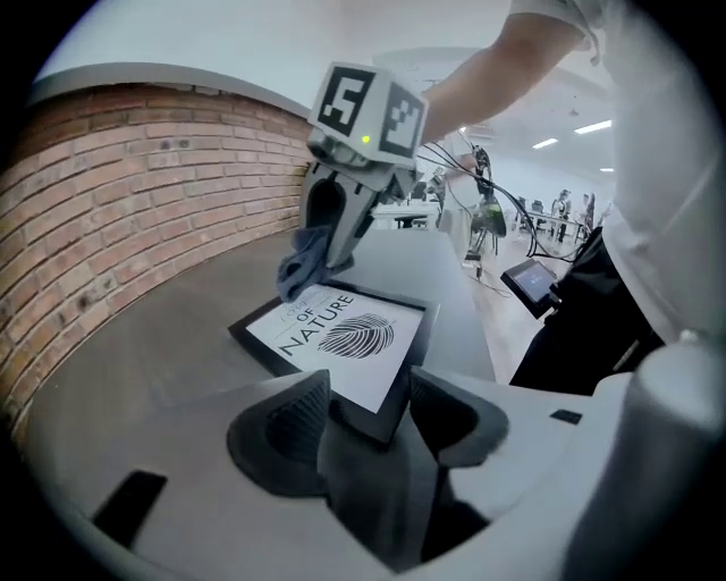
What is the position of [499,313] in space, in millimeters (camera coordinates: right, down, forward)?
(1198, 251, 1313)

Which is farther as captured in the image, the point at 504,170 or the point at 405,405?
the point at 504,170

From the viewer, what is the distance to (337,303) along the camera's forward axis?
216mm

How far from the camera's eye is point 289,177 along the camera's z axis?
2.698 feet

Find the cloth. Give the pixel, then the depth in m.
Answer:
[303,267], 0.175 m

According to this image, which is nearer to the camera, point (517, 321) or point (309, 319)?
point (309, 319)

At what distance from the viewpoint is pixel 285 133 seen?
27.69 inches

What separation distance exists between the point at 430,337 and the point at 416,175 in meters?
0.169

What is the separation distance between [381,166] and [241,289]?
307 mm

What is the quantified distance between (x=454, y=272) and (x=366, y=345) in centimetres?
21.8

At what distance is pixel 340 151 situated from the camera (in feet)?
0.440

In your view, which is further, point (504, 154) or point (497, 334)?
point (504, 154)

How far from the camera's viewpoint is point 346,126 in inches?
4.05

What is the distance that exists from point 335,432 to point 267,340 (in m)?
0.116

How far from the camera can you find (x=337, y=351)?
0.149m

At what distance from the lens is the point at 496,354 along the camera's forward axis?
96.1 cm

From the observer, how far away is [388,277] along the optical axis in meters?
0.281

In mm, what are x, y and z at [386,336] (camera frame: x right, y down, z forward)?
(19, 49, 161)
